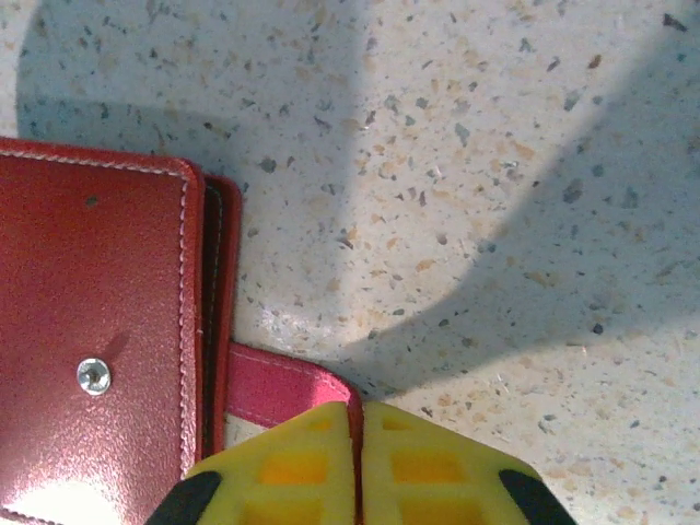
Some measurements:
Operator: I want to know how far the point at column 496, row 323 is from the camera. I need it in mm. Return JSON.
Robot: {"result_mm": 90}
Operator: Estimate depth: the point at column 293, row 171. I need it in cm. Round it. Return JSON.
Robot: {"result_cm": 9}
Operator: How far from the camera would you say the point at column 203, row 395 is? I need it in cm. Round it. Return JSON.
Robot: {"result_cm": 10}
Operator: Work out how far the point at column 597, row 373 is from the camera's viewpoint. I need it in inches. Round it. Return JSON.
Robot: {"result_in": 3}
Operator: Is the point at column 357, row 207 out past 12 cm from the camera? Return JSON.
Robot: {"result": false}
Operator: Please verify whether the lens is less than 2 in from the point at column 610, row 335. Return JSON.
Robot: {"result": false}
